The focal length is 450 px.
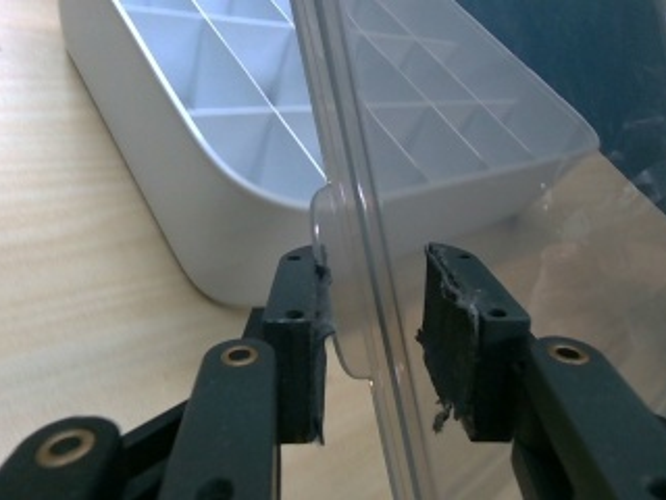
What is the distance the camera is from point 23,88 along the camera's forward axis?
0.236 meters

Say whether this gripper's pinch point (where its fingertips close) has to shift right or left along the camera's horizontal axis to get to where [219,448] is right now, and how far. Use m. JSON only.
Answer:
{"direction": "left", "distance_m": 0.024}

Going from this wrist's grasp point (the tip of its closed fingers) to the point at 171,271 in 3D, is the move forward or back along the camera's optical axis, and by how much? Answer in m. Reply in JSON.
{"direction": "forward", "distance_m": 0.094}

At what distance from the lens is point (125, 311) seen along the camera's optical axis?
0.187m

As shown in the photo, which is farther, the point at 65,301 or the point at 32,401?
the point at 65,301

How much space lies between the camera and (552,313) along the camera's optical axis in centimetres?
19.0

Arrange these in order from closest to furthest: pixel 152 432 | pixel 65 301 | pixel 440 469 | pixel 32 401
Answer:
pixel 152 432 < pixel 440 469 < pixel 32 401 < pixel 65 301

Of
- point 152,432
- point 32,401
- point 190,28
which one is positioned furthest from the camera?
point 190,28

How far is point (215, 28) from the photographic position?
0.258m

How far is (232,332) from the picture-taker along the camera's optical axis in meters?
0.202

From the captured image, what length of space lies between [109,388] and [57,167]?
0.113 metres

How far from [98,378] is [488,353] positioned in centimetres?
14.9

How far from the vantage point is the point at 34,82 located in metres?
0.242

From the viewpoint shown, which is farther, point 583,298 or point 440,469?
point 583,298

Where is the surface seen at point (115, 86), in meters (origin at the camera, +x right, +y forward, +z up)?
(-0.102, 0.213, 0.077)

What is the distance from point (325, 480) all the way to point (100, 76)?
21.6 cm

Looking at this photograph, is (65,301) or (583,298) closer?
(65,301)

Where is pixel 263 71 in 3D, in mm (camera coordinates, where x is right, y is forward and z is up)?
(-45, 295, 116)

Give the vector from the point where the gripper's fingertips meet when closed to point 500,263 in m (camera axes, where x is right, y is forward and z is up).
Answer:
(0.054, 0.062, 0.002)

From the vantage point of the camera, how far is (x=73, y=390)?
16.1cm

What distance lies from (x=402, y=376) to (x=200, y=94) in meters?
0.231

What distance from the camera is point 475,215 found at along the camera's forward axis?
17.1 cm

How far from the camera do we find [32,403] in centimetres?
15.3

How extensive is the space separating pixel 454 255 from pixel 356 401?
130mm

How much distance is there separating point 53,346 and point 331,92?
0.144 metres

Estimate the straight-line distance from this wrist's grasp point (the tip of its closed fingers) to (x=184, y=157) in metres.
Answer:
0.098

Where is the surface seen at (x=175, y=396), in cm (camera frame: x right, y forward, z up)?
(-6.1, 17.5, -5.7)
